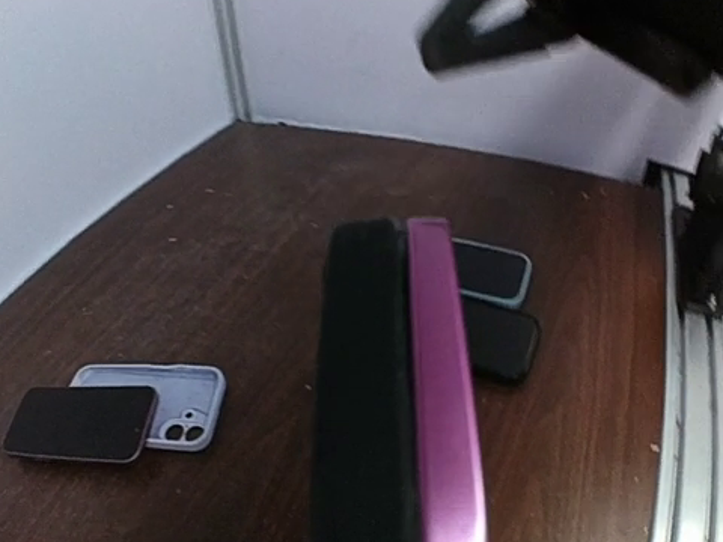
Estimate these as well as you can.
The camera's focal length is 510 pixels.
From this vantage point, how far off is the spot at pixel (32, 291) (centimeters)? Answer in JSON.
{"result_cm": 53.3}
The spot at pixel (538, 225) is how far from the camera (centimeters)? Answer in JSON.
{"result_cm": 54.1}
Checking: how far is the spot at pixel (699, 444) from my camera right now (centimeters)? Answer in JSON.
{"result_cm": 30.4}
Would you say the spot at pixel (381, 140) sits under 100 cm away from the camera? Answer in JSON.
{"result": true}
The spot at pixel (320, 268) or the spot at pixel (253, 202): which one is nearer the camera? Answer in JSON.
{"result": "spot at pixel (320, 268)"}
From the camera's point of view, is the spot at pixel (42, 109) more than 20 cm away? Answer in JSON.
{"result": true}
